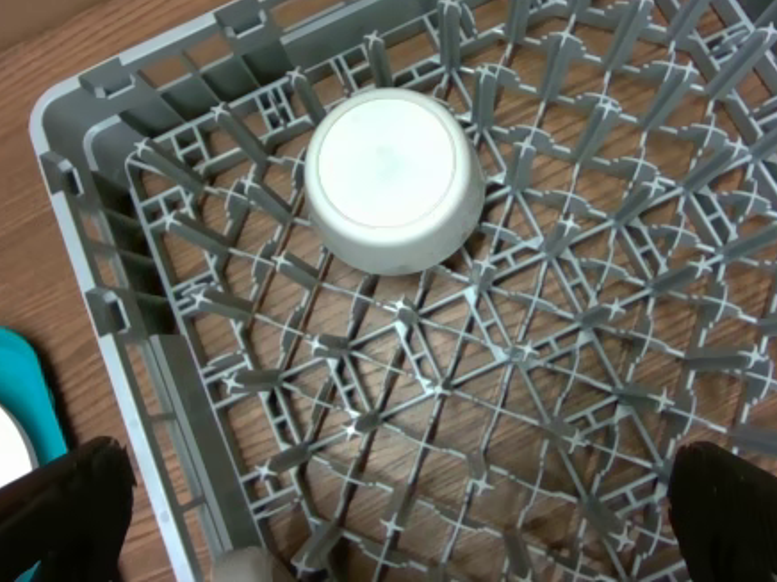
> Give the distance from the end effector fingertips to the white bowl near 394,178. (Unit: centimetres)
25.3
